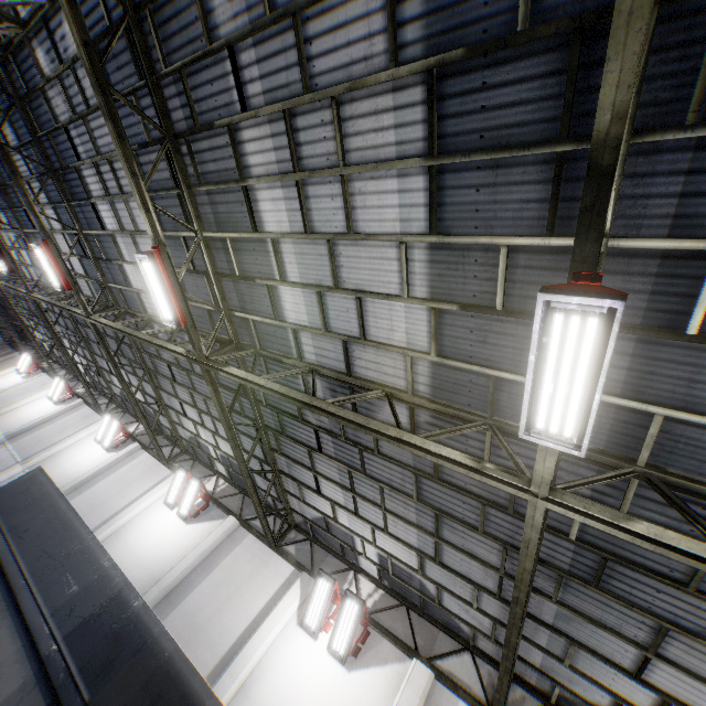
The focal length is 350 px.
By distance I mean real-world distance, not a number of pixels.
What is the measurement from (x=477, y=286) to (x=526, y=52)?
2.45m

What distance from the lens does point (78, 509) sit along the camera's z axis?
14938 millimetres

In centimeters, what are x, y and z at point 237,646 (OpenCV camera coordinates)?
(-323, 823, 988)

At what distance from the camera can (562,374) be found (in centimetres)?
316

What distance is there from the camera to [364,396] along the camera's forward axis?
6629 mm

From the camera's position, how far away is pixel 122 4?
20.1ft

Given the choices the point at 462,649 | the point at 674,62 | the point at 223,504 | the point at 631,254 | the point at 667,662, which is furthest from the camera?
the point at 223,504

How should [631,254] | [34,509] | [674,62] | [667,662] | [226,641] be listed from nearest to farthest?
[34,509]
[674,62]
[631,254]
[667,662]
[226,641]

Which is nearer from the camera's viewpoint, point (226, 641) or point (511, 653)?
point (511, 653)

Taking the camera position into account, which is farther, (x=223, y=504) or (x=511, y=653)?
(x=223, y=504)

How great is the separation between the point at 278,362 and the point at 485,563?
6262 millimetres

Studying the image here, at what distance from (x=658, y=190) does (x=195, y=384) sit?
13.0 m

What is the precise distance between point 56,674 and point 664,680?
29.4ft

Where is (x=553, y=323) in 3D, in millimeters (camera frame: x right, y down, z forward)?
(1740, -254, 3068)

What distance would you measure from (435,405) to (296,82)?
536 centimetres

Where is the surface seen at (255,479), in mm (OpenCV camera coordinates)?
(-3734, 4830, 13500)

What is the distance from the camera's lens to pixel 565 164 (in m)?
3.67

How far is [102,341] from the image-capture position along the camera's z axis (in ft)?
44.4

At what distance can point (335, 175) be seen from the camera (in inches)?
211

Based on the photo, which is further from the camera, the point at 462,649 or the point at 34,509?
the point at 462,649

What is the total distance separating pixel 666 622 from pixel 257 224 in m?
9.52

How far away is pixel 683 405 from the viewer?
4016 millimetres

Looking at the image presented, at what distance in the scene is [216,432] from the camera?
532 inches
